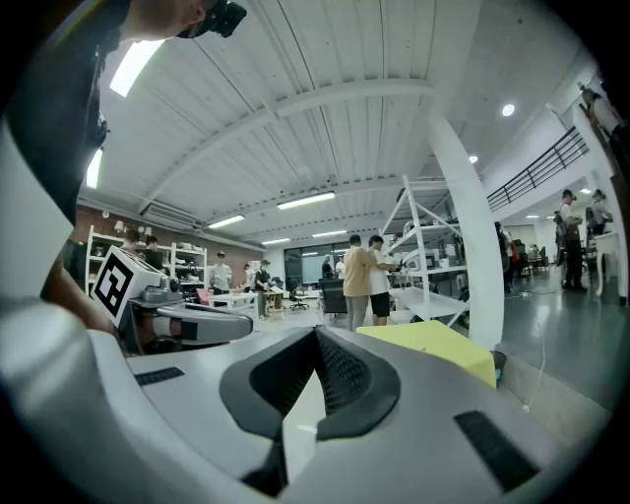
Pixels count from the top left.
**Question:** Estimate how far the spot at pixel (281,149) lies from the spot at pixel (215,203) in the physical scene.
**Answer:** 2.27 metres

**Question:** Check whether the distance from the camera to the spot at pixel (427,296) exceeds 3 metres. Return a boolean.
**Answer:** False

**Question:** Next, the distance between the spot at pixel (345,222) and the spot at pixel (262,250).
**Answer:** 3.11 metres

**Question:** closer to camera: the spot at pixel (274,202) or the spot at pixel (349,216)?
**Answer:** The spot at pixel (274,202)

**Question:** What's the camera depth reading for the spot at pixel (345,222)?
**Answer:** 4.80 metres

**Question:** Please estimate how far the spot at pixel (427,296) lies from the spot at pixel (274,202).
**Answer:** 3.35 metres

